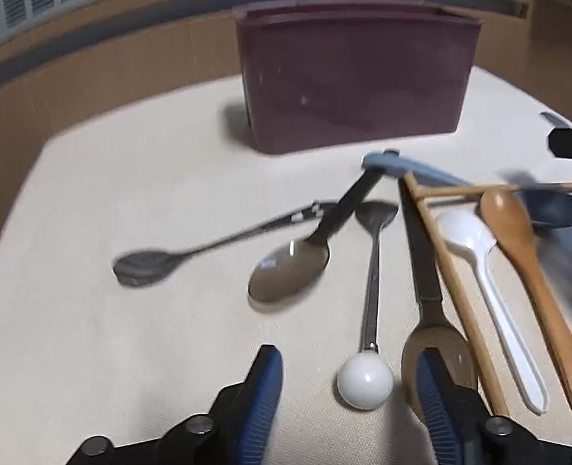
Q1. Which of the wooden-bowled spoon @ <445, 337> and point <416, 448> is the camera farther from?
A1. The wooden-bowled spoon @ <445, 337>.

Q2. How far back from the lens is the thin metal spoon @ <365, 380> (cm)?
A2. 12.8 cm.

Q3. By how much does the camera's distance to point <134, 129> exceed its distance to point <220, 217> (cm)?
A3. 12.1 cm.

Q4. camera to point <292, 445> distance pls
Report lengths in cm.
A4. 12.4 cm.

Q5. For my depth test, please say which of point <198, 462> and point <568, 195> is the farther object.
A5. Point <568, 195>.

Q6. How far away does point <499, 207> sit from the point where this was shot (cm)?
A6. 19.8 cm.

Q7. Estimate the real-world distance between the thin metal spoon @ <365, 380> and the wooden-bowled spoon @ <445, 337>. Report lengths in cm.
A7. 4.8 cm.

